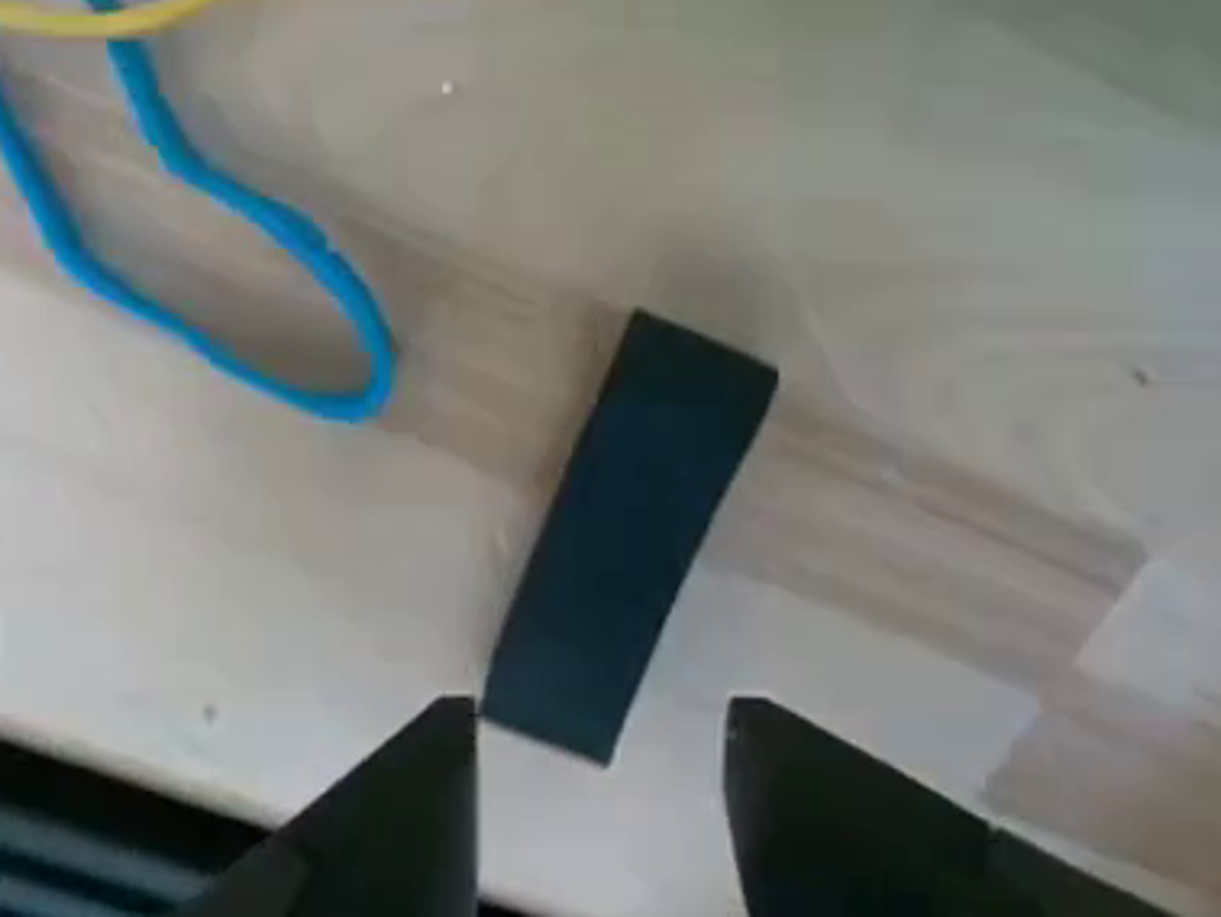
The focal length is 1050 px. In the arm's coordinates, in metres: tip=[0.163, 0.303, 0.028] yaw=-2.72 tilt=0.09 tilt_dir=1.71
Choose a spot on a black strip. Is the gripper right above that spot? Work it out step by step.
Black strip: pixel (625, 531)
Where the gripper would land: (601, 609)
Error right in the picture ≈ 0.003 m
Error up in the picture ≈ 0.011 m
Picture right, in the arm's axes = (cos(yaw), sin(yaw)) = (cos(-2.72), sin(-2.72)) = (-0.912, -0.409)
Picture up, in the arm's axes = (-sin(yaw), cos(yaw)) = (0.409, -0.912)
Move = error right × picture right + error up × picture up = 0.003 × (-0.912, -0.409) + 0.011 × (0.409, -0.912) = (0.002, -0.011) m
Target = tip + move = (0.163, 0.303) + (0.002, -0.011) = (0.165, 0.292) m
Length of the move = √(0.002² + (-0.011)²) = 0.011 m
Lined up (within 0.02 m)? 0.011 < 0.02, so yes
